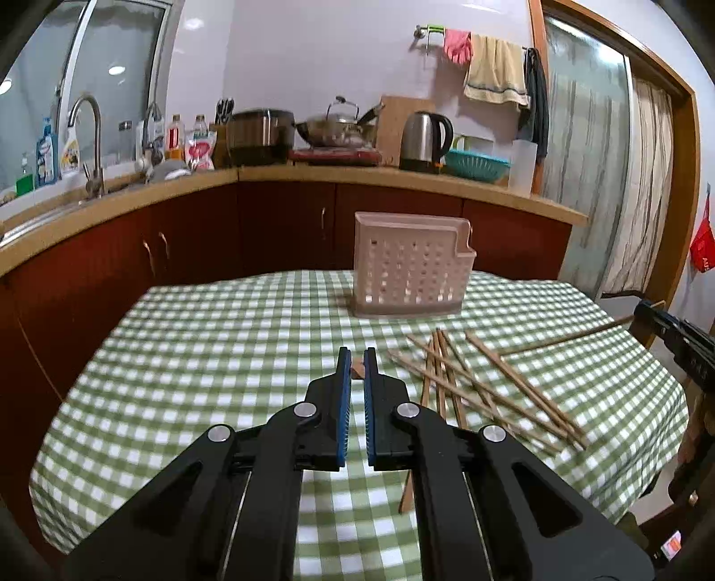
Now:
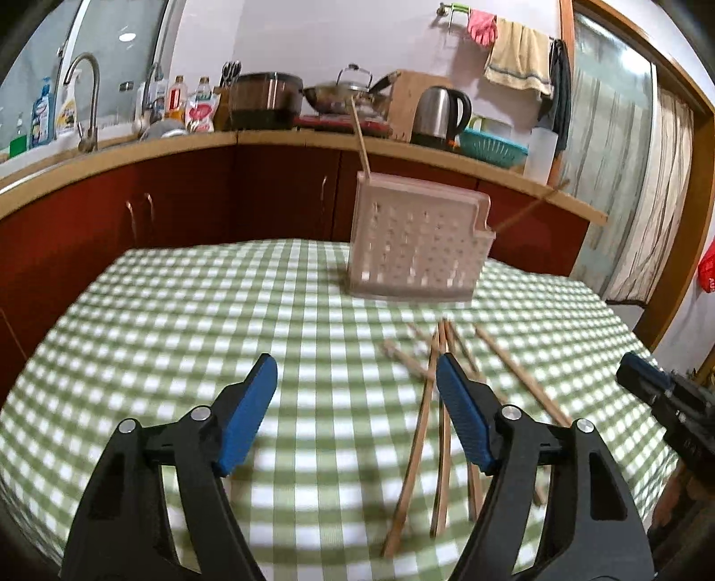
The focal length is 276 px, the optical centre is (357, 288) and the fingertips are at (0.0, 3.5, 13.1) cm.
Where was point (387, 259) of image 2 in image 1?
[385, 284]
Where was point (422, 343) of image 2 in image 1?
[420, 350]
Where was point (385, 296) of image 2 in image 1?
[387, 315]
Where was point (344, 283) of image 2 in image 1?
[351, 306]
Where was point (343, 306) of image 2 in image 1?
[352, 326]
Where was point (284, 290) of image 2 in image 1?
[301, 316]
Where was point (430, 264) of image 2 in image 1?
[422, 285]
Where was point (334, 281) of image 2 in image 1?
[342, 305]
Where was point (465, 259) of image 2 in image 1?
[452, 277]
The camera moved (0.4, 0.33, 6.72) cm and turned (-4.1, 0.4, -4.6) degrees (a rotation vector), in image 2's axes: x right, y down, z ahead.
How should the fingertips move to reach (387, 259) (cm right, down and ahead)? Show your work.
Same point in image 1: (385, 284)
Lens distortion: small
Without the rotation = (385, 284) rotated by (4.1, -0.4, 4.6) degrees = (384, 266)
Shift in y = 266 - 259 = 7 px, too small to triangulate
Depth ~ 32.0 cm
Right of the camera = (x - centre x) * depth / focal length = (387 - 357) * 32.0 / 276 = 3.5 cm
Down from the camera = (y - centre y) * depth / focal length = (259 - 288) * 32.0 / 276 = -3.4 cm
From the fingertips = (right, down, depth) - fingertips = (3.5, -3.4, 32.0) - (0.0, 3.5, 13.1) = (3.5, -6.9, 18.9) cm
Between the fingers? no
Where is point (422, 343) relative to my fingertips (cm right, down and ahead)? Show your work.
Same point in image 1: (420, 350)
Lens distortion: small
Without the rotation = (420, 350) rotated by (4.1, -0.4, 4.6) degrees = (413, 334)
Shift in x = 413 - 422 = -9 px, too small to triangulate
Depth ~ 29.1 cm
Right of the camera ~ 7.1 cm
Down from the camera ~ 5.9 cm
From the fingertips = (right, down, depth) - fingertips = (7.1, 5.9, 29.1) - (0.0, 3.5, 13.1) = (7.1, 2.4, 16.0) cm
Between the fingers? no
